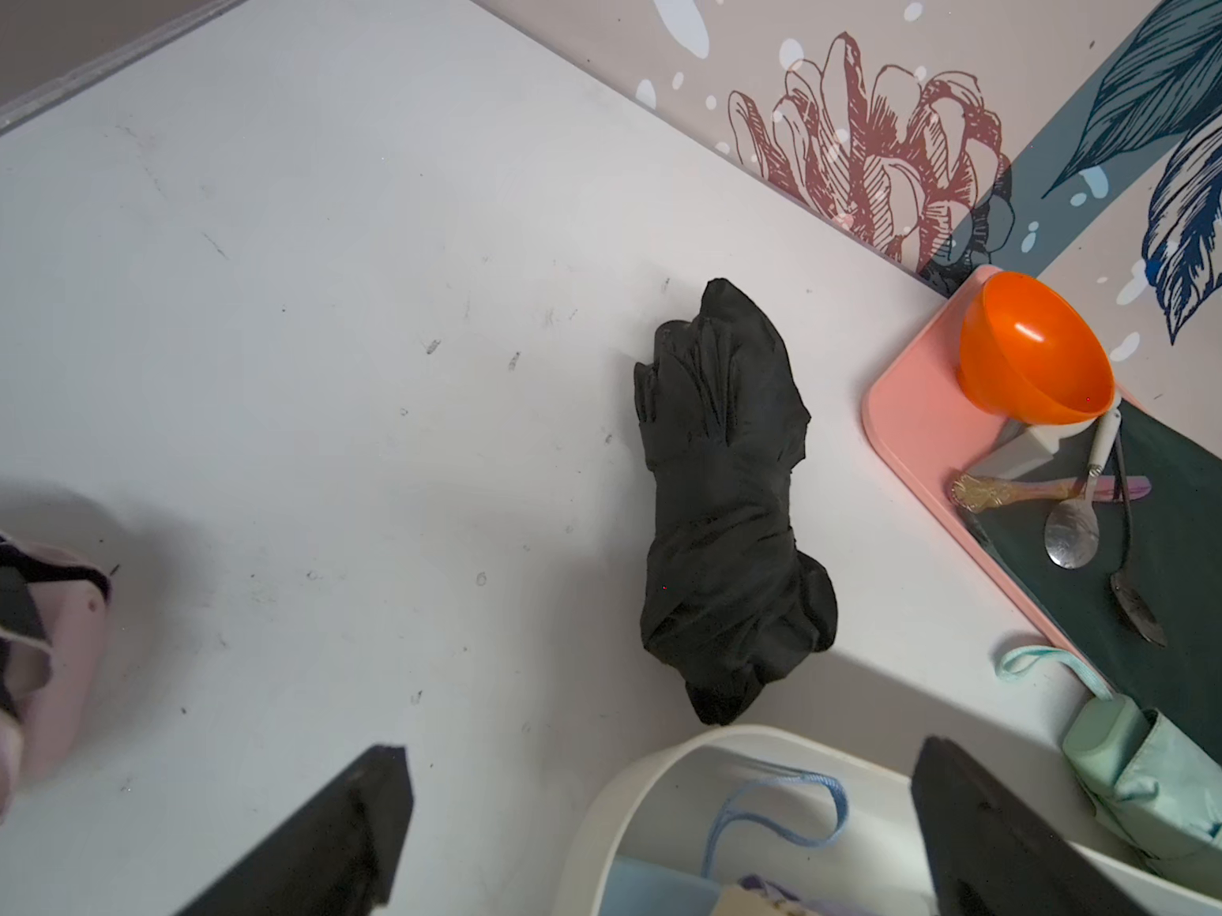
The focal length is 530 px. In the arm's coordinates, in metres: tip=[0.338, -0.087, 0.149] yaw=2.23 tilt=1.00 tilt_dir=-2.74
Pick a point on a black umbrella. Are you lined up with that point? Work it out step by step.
Black umbrella: pixel (728, 509)
Going straight down, the gripper lands at: (536, 762)
Offset right in the picture ≈ 0.063 m
Offset up in the picture ≈ 0.089 m
Picture right, in the arm's axes = (cos(yaw), sin(yaw)) = (cos(2.23), sin(2.23)) = (-0.612, 0.790)
Picture up, in the arm's axes = (-sin(yaw), cos(yaw)) = (-0.790, -0.612)
Move = offset right * picture right + offset up * picture up = 0.063 * (-0.612, 0.790) + 0.089 * (-0.790, -0.612) = (-0.109, -0.005) m
Goal = tip + move = (0.338, -0.087) + (-0.109, -0.005) = (0.229, -0.092) m
Distance to move = sqrt((-0.109)^2 + (-0.005)^2) = 0.109 m
Lined up (within 0.02 m)? 0.109 >= 0.02, so no
